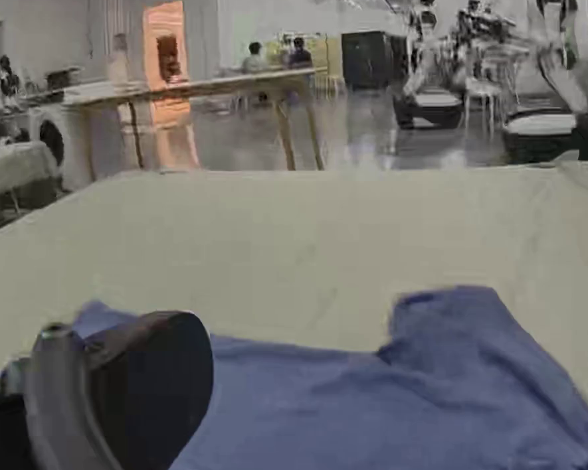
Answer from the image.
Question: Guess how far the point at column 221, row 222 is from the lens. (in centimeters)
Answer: About 87.8 cm.

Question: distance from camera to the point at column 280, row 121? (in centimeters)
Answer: Estimated at 198.6 cm.

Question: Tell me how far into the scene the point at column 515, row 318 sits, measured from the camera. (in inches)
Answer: Depth: 16.4 in.

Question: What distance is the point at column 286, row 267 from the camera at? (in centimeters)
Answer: About 65.4 cm.

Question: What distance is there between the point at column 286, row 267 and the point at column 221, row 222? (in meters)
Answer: That's roughly 0.282 m.

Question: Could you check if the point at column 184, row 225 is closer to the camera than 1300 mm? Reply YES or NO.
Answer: YES

